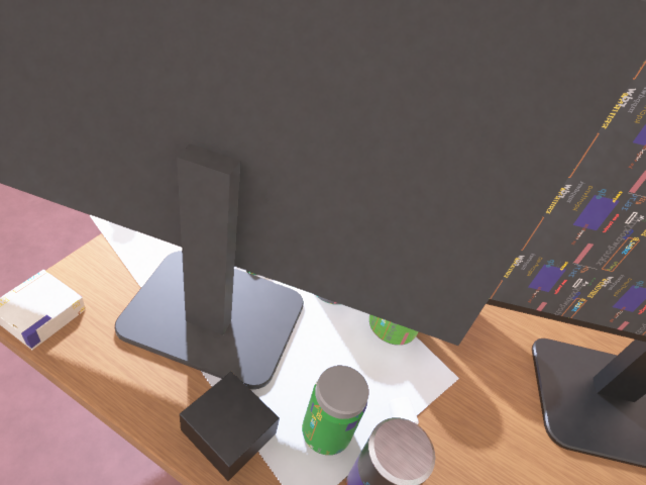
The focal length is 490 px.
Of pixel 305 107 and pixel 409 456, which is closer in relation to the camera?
pixel 305 107

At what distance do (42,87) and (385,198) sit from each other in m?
0.364

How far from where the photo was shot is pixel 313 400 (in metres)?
0.528

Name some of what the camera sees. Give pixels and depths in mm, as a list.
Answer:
- jar (335, 409): 504 mm
- monitor (308, 150): 455 mm
- box (38, 308): 621 mm

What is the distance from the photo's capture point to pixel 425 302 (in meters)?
0.540

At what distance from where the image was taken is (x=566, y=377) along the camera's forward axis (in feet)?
2.311

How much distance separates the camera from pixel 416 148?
42.0 centimetres

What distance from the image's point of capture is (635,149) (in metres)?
0.426

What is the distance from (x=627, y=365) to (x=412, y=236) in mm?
385

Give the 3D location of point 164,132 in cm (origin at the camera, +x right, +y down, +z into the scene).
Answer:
(-15.9, -10.9, 49.3)

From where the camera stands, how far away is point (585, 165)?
0.444 meters

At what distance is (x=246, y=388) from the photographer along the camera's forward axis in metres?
0.574

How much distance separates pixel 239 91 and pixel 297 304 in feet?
1.173

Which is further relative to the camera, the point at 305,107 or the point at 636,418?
the point at 636,418

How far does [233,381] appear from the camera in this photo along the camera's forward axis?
22.72 inches

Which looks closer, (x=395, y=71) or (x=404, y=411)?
(x=395, y=71)

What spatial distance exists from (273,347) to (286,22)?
415 millimetres

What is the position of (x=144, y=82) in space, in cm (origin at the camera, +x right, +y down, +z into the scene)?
(-16.6, -14.9, 46.0)
